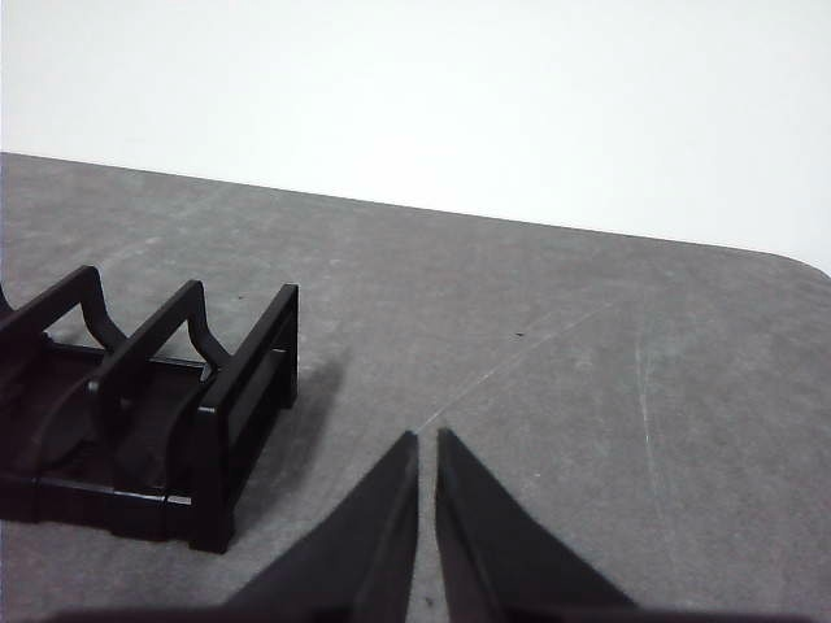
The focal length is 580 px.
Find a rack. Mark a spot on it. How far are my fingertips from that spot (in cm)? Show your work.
Where the fingertips would meet: pixel (430, 450), depth ≈ 12.3 cm
Rack: pixel (196, 430), depth ≈ 22.8 cm
Ahead = object depth − fingertip depth = 22.8 − 12.3 = 10.5 cm
Right of the fingertips ≈ -9.0 cm
Down from the fingertips ≈ 1.7 cm
Straight-line distance = √(ahead² + right² + down²) = √(10.5² + (-9.0)² + 1.7²) = 13.9 cm
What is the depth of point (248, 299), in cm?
46.7
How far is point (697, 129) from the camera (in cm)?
67.4
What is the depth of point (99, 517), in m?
0.259
